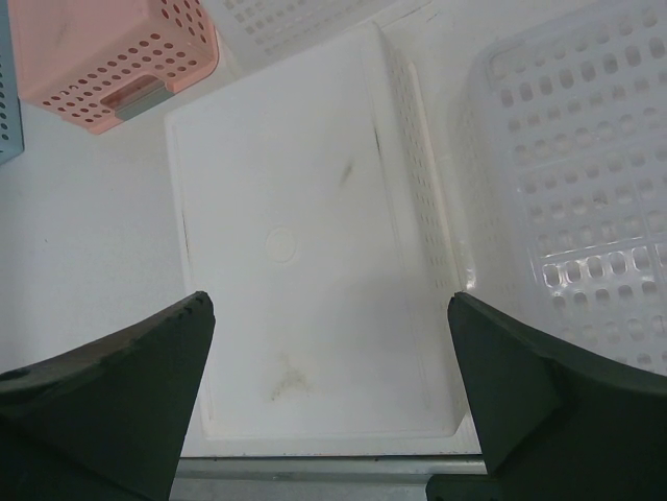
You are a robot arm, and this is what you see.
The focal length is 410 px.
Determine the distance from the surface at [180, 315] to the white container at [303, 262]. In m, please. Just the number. 0.161
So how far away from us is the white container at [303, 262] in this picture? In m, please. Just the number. 0.277
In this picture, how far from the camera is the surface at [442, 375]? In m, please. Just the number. 0.241
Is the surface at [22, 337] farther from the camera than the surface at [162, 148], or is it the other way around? surface at [22, 337]
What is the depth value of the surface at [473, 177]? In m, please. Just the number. 0.311
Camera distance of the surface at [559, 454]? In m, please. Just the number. 0.078
